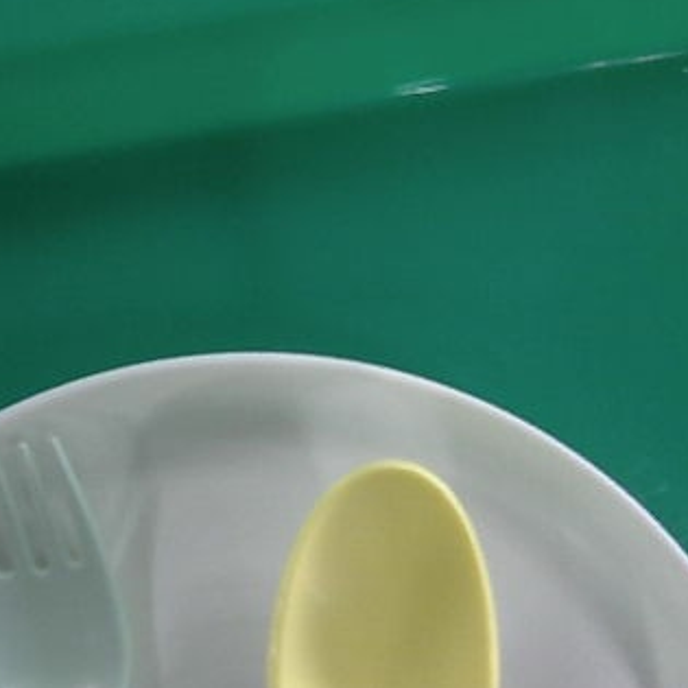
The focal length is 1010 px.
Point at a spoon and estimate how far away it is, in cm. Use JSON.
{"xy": [385, 641], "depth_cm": 14.7}
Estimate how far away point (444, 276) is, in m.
0.186
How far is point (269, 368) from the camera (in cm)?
16.4
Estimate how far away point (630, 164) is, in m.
0.186
